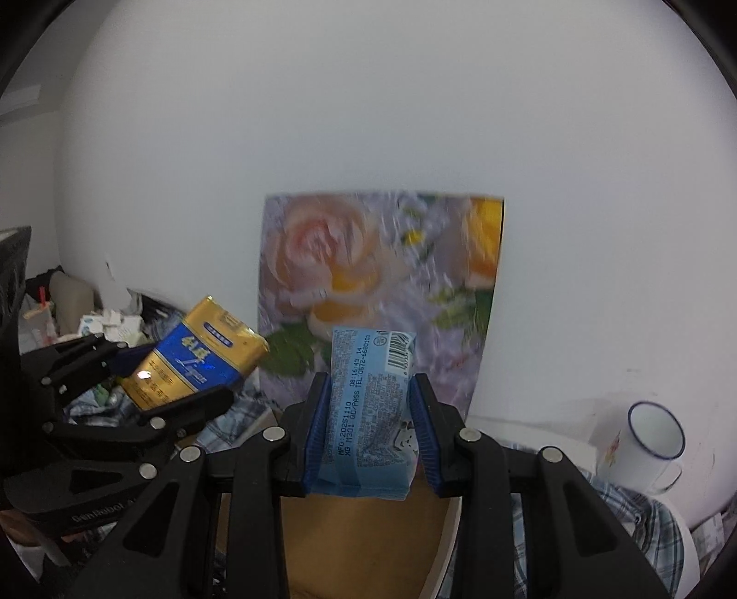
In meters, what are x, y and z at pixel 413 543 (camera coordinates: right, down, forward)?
(0.045, 0.227, 0.200)

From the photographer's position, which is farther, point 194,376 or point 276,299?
point 276,299

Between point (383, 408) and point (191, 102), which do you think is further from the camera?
point (191, 102)

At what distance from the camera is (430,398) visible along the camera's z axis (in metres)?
0.10

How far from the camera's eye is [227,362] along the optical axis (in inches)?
5.87

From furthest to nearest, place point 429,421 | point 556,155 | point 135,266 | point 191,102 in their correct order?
point 135,266 > point 191,102 > point 556,155 > point 429,421

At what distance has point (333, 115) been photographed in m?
0.29

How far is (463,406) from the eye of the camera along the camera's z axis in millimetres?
280

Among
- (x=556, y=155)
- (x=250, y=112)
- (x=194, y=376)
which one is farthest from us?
(x=250, y=112)

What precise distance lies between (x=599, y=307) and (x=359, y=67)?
1.332ft

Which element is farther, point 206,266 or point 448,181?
point 206,266

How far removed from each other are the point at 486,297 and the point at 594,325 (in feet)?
0.54

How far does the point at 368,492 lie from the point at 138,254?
79.4 cm

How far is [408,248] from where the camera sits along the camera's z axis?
0.28m

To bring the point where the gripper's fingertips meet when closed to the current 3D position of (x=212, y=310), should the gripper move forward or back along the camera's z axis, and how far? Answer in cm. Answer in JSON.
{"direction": "forward", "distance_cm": 3.5}

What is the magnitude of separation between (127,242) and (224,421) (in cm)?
64.5

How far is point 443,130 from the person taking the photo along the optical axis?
25.4 cm

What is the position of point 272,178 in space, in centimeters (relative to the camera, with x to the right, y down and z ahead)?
(-12.9, -17.7, 34.7)

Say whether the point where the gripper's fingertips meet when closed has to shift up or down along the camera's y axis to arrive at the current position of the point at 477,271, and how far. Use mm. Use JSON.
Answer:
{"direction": "up", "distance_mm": 71}

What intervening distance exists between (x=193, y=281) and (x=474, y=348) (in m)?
0.51

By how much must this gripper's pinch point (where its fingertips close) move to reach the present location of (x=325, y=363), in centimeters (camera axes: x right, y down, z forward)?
(-5.1, 3.2, 21.3)

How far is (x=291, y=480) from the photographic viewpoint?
2.44 inches

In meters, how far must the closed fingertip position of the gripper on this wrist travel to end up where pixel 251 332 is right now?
0.08

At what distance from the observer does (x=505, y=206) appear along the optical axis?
0.26 meters

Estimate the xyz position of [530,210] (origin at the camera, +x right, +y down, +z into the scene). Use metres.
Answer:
(0.174, -0.103, 0.252)

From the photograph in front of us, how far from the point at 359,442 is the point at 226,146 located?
456 mm

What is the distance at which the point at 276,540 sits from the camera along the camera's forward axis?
0.04 m
